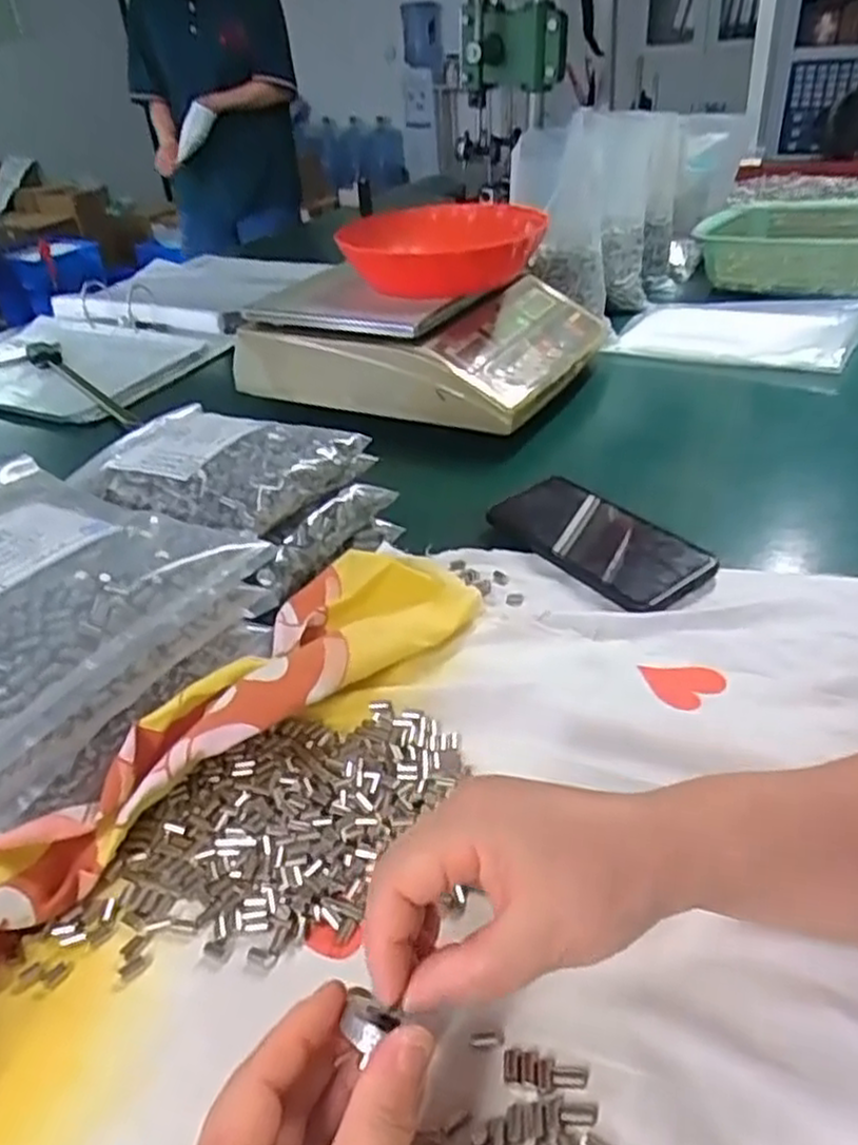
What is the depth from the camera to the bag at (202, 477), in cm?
54.1
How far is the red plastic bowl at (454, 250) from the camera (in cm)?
80.7
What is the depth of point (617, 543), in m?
0.553
